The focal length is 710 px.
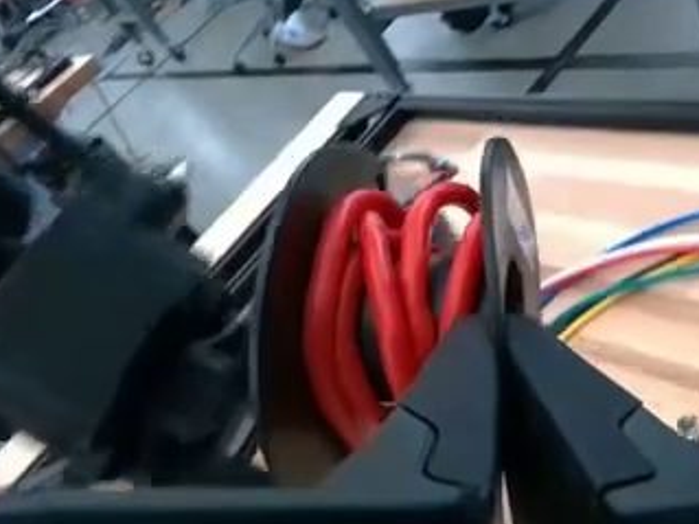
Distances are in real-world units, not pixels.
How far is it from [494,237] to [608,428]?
0.133 feet

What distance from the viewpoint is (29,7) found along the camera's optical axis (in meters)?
4.72

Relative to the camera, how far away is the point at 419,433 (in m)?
0.07

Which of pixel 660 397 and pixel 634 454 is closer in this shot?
pixel 634 454

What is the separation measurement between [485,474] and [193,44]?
16.858 feet

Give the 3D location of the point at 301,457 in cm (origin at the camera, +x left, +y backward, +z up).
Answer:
(0.7, -11.5, -3.1)

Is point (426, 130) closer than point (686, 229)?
No

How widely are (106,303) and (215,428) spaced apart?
0.06 metres

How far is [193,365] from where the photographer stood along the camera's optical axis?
0.626ft

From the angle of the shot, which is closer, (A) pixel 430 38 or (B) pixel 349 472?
(B) pixel 349 472

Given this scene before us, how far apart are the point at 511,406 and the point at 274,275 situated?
0.04 meters

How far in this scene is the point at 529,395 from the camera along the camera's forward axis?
0.272 feet

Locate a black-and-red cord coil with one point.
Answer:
(388,312)

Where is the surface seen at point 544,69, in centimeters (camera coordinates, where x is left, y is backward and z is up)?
(-64.2, -226.1, 63.5)

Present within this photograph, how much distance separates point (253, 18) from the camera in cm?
458.8

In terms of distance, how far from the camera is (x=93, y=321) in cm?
15.3

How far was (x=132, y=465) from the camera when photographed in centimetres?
18.6

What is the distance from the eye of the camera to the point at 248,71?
3908 mm
